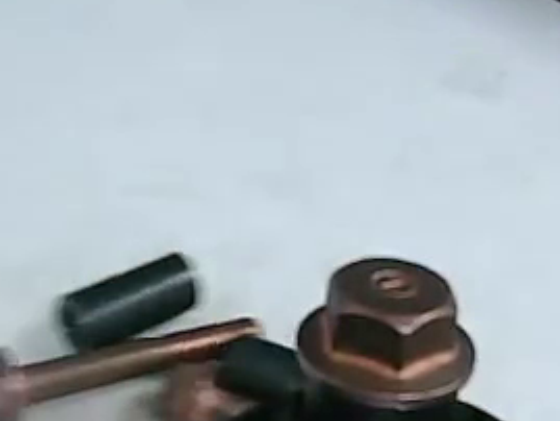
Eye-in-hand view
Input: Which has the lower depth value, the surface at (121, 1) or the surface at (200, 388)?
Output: The surface at (200, 388)
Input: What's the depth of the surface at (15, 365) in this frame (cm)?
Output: 23.8 centimeters
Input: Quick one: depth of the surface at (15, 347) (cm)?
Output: 24.4 centimeters
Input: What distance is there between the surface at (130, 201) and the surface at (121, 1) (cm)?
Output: 11.6 centimeters
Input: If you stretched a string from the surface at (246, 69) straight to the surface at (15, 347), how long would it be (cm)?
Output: 15.2 centimeters
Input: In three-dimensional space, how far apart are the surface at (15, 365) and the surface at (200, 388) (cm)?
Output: 4.7 centimeters
